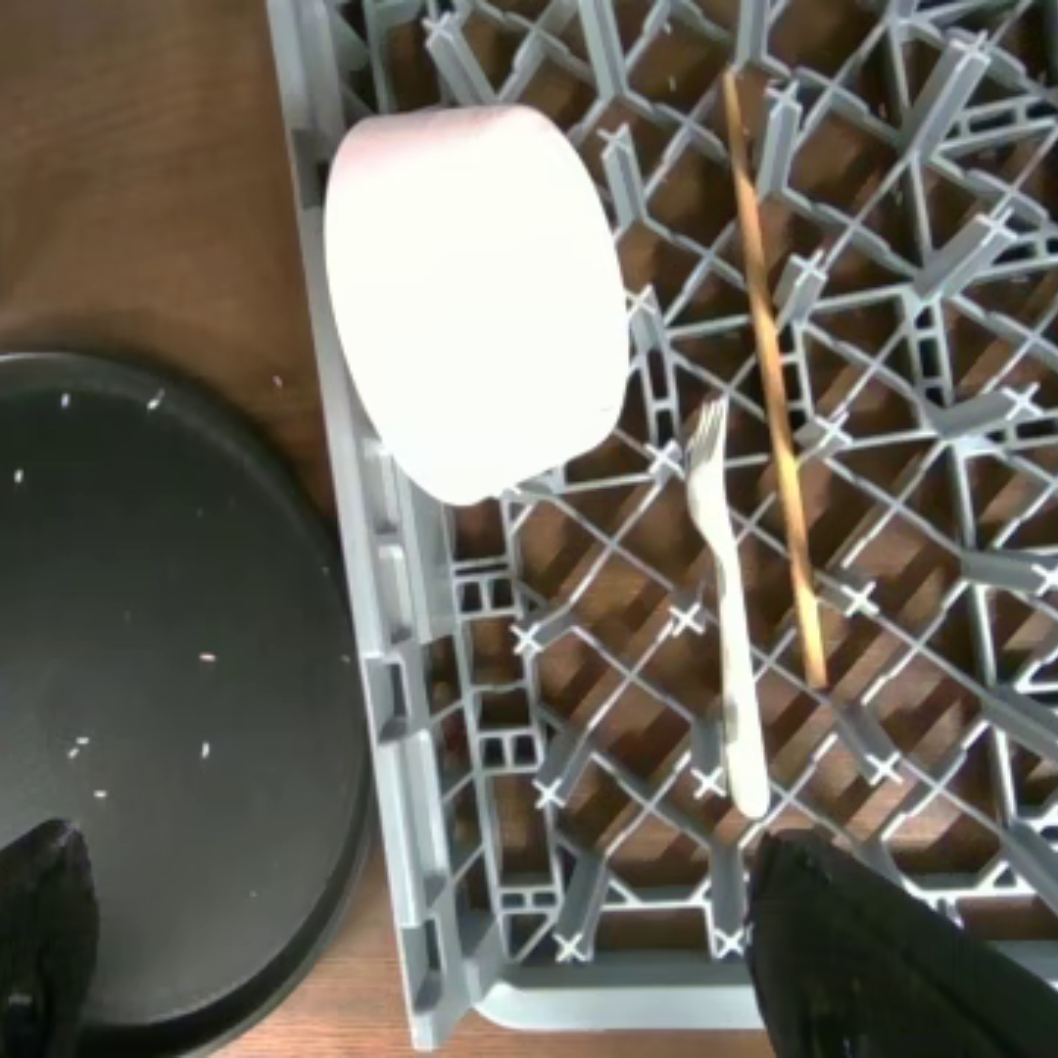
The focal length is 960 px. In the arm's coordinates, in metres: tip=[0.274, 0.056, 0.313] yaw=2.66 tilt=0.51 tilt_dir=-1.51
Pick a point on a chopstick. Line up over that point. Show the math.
Chopstick: pixel (730, 83)
Going straight down, the gripper lands at: (636, 615)
Error right in the image ≈ 0.037 m
Error up in the image ≈ 0.212 m
Image right, in the arm's axes = (cos(yaw), sin(yaw)) = (cos(2.66), sin(2.66)) = (-0.886, 0.463)
Image up, in the arm's axes = (-sin(yaw), cos(yaw)) = (-0.463, -0.886)
Move = error right * image right + error up * image up = 0.037 * (-0.886, 0.463) + 0.212 * (-0.463, -0.886) = (-0.131, -0.171) m
Goal = tip + move = (0.274, 0.056) + (-0.131, -0.171) = (0.143, -0.115) m
Distance to move = sqrt((-0.131)^2 + (-0.171)^2) = 0.215 m
Lined up before the move (within 0.02 m)? 0.215 >= 0.02, so no
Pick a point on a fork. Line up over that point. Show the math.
Fork: pixel (747, 783)
Going straight down, the gripper lands at: (636, 615)
Error right in the image ≈ 0.044 m
Error up in the image ≈ -0.061 m
Image right, in the arm's axes = (cos(yaw), sin(yaw)) = (cos(2.66), sin(2.66)) = (-0.886, 0.463)
Image up, in the arm's axes = (-sin(yaw), cos(yaw)) = (-0.463, -0.886)
Move = error right * image right + error up * image up = 0.044 * (-0.886, 0.463) + (-0.061) * (-0.463, -0.886) = (-0.011, 0.074) m
Goal = tip + move = (0.274, 0.056) + (-0.011, 0.074) = (0.263, 0.130) m
Distance to move = sqrt((-0.011)^2 + 0.074^2) = 0.075 m
Lined up before the move (within 0.02 m)? 0.075 >= 0.02, so no
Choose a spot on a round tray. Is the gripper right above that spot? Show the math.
Round tray: pixel (57, 504)
Going straight down, the gripper lands at: (636, 615)
Error right in the image ≈ -0.287 m
Error up in the image ≈ 0.048 m
Image right, in the arm's axes = (cos(yaw), sin(yaw)) = (cos(2.66), sin(2.66)) = (-0.886, 0.463)
Image up, in the arm's axes = (-sin(yaw), cos(yaw)) = (-0.463, -0.886)
Move = error right * image right + error up * image up = -0.287 * (-0.886, 0.463) + 0.048 * (-0.463, -0.886) = (0.232, -0.175) m
Goal = tip + move = (0.274, 0.056) + (0.232, -0.175) = (0.506, -0.119) m
Distance to move = sqrt(0.232^2 + (-0.175)^2) = 0.291 m
Lined up (within 0.02 m)? 0.291 >= 0.02, so no
